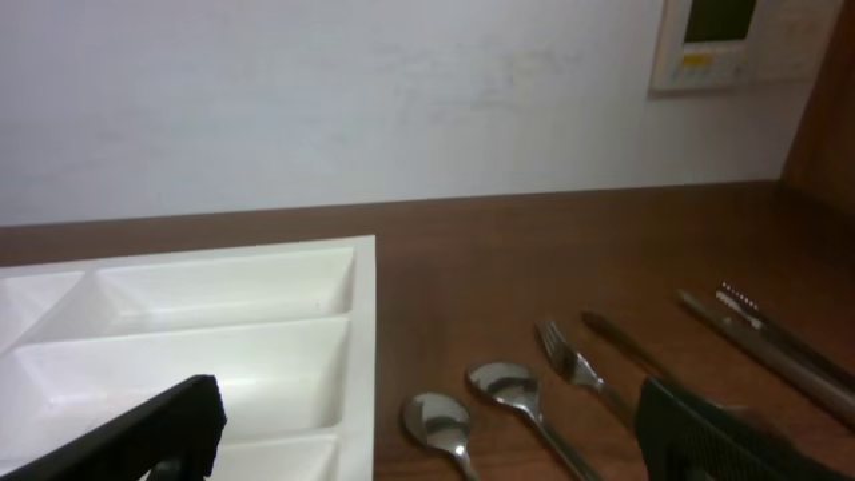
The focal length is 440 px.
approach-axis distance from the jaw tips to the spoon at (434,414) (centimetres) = 14.9
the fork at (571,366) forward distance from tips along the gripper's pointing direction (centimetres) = 18.7
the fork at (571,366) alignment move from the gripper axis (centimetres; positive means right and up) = 11.0, -15.3
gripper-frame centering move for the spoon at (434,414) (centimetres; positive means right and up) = 0.7, -16.2
